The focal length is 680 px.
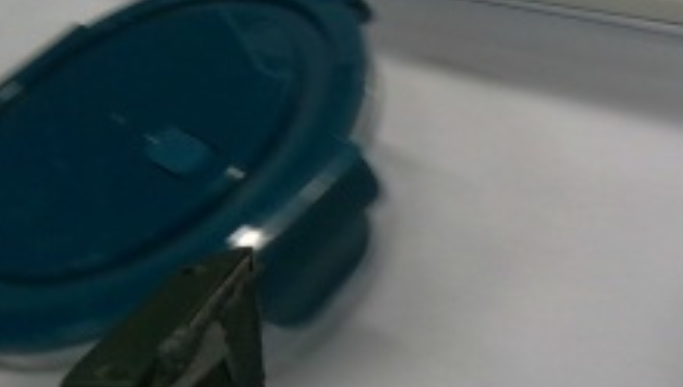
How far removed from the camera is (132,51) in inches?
9.22

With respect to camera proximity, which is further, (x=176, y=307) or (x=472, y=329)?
(x=472, y=329)

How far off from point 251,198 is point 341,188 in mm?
22

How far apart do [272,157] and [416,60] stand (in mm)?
145

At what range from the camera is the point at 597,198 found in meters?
0.21

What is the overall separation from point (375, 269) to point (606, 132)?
0.311ft

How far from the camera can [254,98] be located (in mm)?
192

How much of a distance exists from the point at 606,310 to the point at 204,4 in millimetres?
164

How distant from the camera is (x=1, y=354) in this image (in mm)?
167

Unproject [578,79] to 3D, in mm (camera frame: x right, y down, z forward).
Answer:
(91, -44, 255)

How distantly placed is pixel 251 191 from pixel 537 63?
152 mm

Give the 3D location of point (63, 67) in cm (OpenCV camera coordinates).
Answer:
(-9.0, -4.1, 24.3)

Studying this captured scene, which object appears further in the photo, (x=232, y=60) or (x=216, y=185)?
(x=232, y=60)

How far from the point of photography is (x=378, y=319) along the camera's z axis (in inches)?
8.46

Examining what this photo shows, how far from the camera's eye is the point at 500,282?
20.7cm

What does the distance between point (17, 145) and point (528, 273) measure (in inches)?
6.30

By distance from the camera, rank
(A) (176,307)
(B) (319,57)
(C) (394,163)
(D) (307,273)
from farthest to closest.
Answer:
(C) (394,163), (B) (319,57), (D) (307,273), (A) (176,307)

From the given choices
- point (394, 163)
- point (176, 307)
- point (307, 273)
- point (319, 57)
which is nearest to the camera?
point (176, 307)

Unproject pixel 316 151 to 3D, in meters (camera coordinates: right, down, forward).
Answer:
(-0.005, -0.010, 0.170)

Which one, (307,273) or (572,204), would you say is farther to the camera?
(572,204)

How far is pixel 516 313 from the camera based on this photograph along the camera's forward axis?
19.8 centimetres

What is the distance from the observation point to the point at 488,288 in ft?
0.68

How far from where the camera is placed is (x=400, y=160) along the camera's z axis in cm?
26.1
